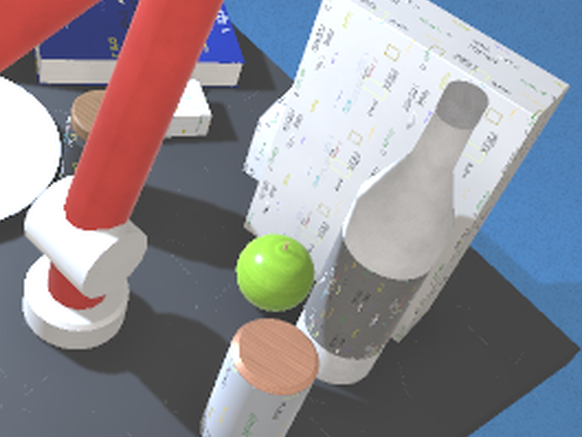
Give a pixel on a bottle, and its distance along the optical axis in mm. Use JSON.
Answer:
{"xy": [389, 242], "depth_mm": 709}

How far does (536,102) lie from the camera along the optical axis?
27.80 inches

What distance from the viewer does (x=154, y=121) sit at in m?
0.662

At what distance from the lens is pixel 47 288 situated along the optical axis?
30.75 inches

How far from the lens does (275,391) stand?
674 millimetres

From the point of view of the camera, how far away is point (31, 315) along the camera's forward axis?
775 millimetres

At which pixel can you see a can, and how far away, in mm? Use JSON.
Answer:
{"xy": [258, 391], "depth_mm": 676}

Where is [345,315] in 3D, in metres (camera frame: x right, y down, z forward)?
(0.043, 0.078, 0.775)

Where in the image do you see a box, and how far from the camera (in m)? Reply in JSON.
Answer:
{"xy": [381, 113], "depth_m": 0.770}

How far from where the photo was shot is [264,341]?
697 millimetres

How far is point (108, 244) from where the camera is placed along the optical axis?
0.707 m

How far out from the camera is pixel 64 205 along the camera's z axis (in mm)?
719
